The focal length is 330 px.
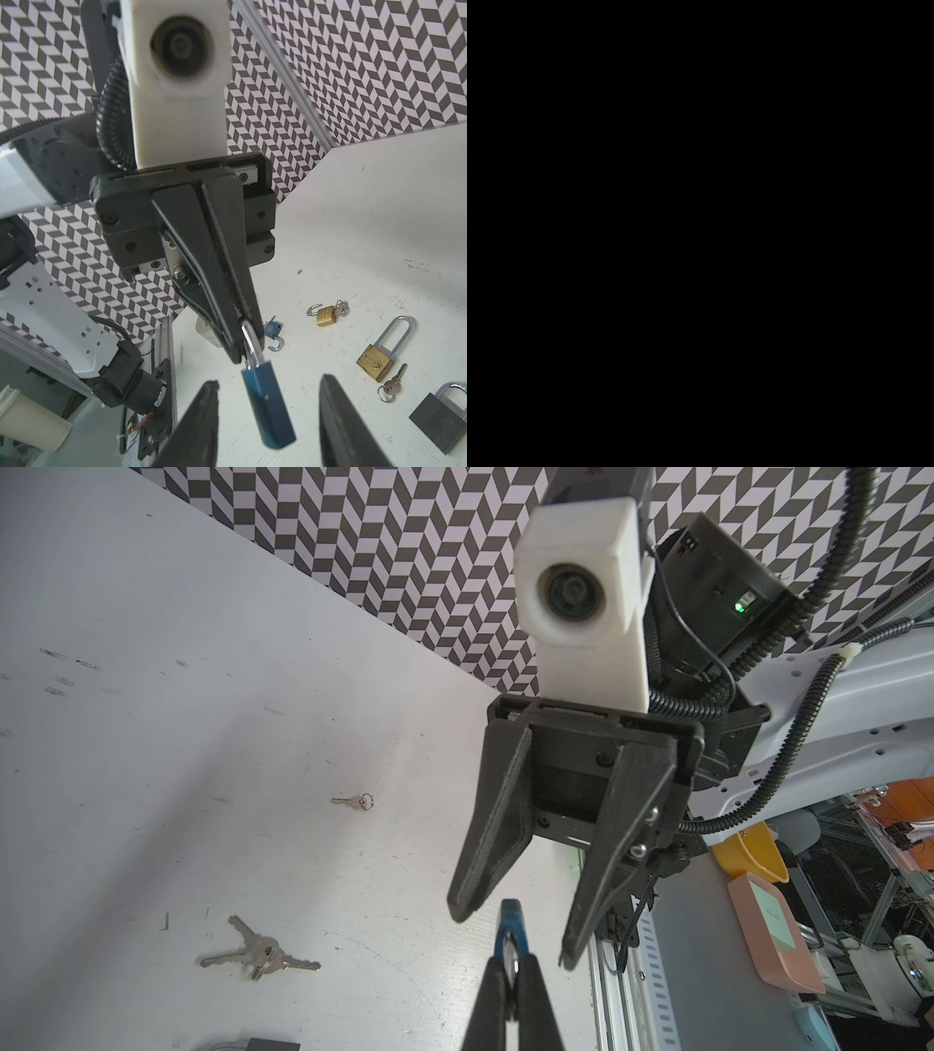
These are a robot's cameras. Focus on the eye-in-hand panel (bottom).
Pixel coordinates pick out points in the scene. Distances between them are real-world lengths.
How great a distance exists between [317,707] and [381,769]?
90 mm

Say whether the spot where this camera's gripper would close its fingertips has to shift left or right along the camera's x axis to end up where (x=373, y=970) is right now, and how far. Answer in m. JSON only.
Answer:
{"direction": "left", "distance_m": 0.102}

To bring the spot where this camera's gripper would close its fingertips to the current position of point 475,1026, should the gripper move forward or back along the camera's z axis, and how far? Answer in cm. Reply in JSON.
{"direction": "back", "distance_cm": 2.9}

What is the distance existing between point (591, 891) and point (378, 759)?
30.0 centimetres

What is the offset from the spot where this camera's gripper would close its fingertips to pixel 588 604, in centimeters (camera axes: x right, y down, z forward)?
(2.7, -10.4, 0.7)

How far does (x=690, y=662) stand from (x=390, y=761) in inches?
11.59

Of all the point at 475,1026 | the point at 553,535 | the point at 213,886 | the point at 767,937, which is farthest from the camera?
the point at 767,937

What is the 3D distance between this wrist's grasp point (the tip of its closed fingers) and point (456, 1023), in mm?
221

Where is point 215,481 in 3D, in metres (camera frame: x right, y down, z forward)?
(-0.371, -0.366, 0.420)

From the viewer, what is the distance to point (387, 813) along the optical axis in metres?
0.328

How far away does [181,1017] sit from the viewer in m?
0.191

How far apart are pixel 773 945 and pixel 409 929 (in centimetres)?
59.5

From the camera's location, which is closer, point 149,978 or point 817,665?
point 149,978

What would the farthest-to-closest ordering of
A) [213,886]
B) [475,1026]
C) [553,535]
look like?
[213,886] → [553,535] → [475,1026]

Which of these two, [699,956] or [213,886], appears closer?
[213,886]

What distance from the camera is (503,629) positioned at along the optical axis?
550 millimetres

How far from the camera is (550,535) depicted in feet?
0.305

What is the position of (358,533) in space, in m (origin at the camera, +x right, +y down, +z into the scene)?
(-0.206, -0.334, 0.456)

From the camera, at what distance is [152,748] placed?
247 millimetres

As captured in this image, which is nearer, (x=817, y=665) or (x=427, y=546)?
(x=817, y=665)

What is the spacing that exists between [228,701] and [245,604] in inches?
5.25

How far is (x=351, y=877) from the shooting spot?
0.917ft

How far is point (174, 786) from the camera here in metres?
0.242

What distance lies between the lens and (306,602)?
0.407 meters

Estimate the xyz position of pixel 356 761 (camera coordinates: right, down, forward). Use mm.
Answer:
(-153, -25, 337)

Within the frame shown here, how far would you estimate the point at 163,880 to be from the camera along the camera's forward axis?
21.5 cm

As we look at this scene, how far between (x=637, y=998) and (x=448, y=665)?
49.1 cm
